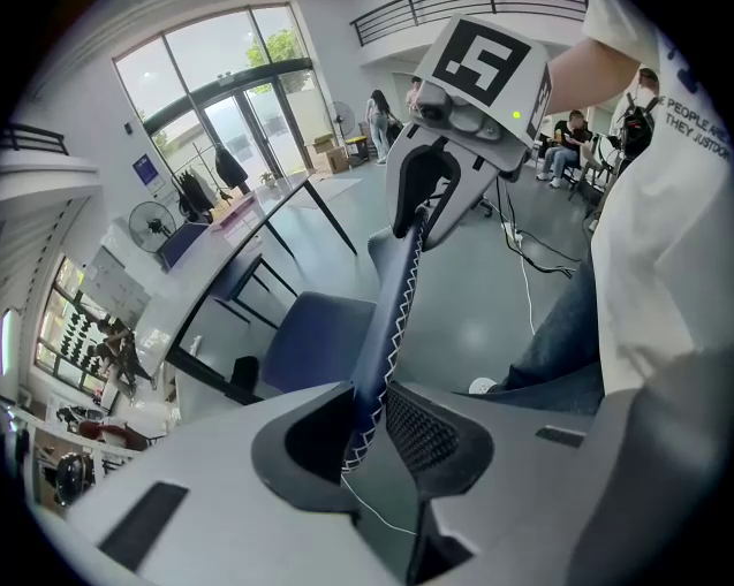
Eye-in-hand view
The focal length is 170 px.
pixel (256, 306) camera depth: 1336 mm.
pixel (209, 271) vs pixel (319, 275) farther: Pixel (319, 275).
Euclidean pixel (209, 271)–pixel (256, 306): 1039 mm.
camera range to pixel (260, 355): 1051 mm.
depth at pixel (373, 179): 2512 mm.
pixel (260, 355) to pixel (373, 179) dist: 2814 mm.
